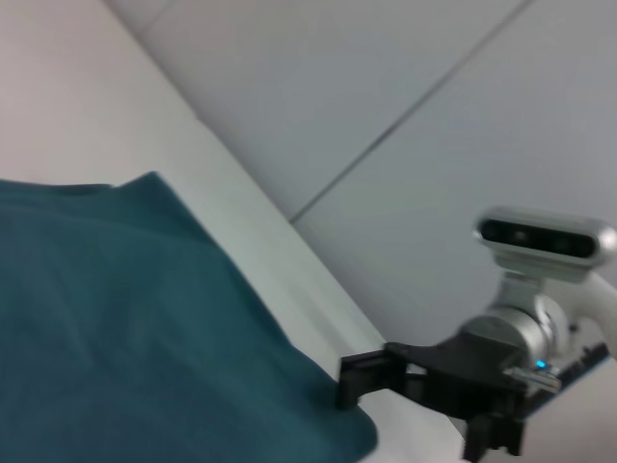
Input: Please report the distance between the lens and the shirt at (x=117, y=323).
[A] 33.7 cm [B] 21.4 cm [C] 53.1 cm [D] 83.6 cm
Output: A
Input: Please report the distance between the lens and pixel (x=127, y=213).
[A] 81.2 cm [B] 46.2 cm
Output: B
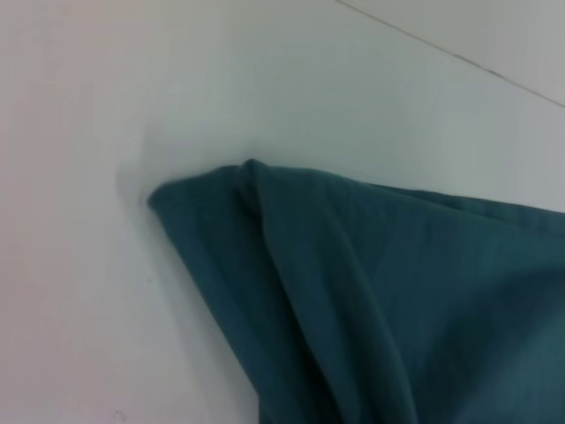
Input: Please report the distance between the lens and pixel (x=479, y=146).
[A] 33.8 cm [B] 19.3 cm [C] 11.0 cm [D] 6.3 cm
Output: A
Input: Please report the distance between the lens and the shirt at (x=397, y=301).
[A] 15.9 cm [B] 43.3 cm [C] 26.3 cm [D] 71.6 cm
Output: C
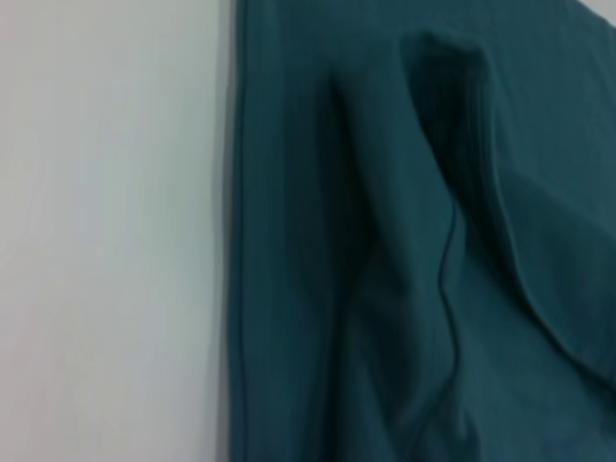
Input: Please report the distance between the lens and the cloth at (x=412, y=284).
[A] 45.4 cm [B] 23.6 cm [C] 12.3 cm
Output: B
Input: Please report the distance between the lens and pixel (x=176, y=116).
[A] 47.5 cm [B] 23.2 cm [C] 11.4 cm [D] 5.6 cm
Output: B
